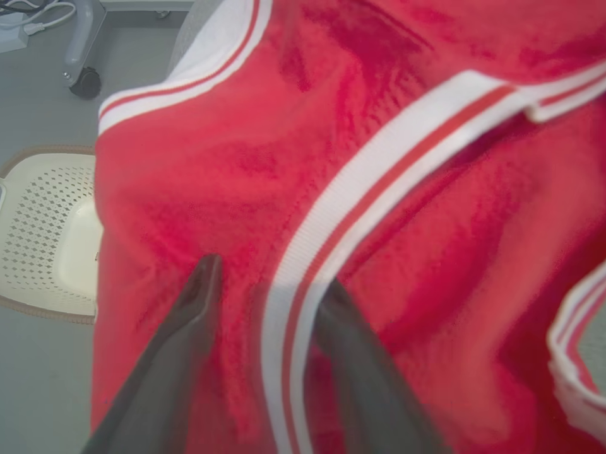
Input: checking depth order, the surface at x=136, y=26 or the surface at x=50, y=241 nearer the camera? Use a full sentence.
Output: From the camera's viewpoint, the closer of the surface at x=136, y=26 and the surface at x=50, y=241 is the surface at x=50, y=241.
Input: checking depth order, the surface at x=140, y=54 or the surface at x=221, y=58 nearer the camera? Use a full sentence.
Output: From the camera's viewpoint, the closer of the surface at x=140, y=54 and the surface at x=221, y=58 is the surface at x=221, y=58.
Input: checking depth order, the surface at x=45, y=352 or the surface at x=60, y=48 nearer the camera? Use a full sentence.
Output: From the camera's viewpoint, the closer of the surface at x=45, y=352 and the surface at x=60, y=48 is the surface at x=45, y=352.
